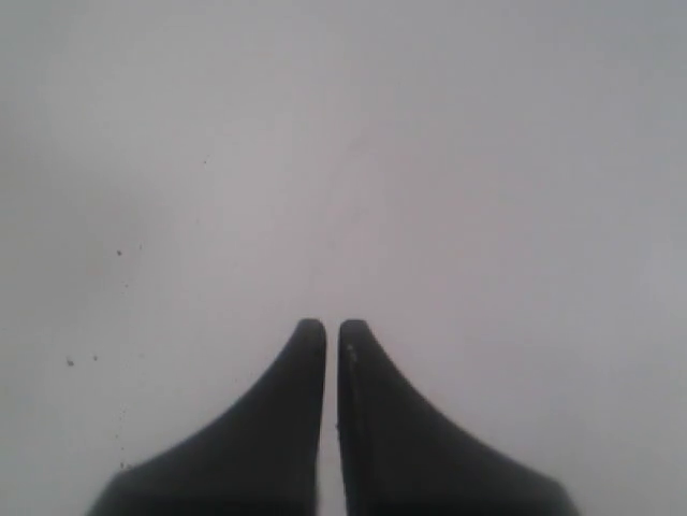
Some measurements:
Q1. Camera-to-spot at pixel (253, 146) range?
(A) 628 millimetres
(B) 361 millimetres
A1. (A) 628 millimetres

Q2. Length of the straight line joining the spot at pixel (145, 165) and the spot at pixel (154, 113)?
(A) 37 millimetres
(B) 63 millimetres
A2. (B) 63 millimetres

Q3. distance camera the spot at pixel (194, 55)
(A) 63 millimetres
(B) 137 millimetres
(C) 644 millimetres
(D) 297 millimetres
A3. (C) 644 millimetres

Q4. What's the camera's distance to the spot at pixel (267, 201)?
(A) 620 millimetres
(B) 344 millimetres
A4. (A) 620 millimetres

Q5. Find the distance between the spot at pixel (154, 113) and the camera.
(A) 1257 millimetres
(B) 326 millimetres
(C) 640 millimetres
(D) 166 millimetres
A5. (C) 640 millimetres

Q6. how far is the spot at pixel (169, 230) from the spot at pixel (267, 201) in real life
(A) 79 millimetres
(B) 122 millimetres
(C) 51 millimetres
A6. (B) 122 millimetres

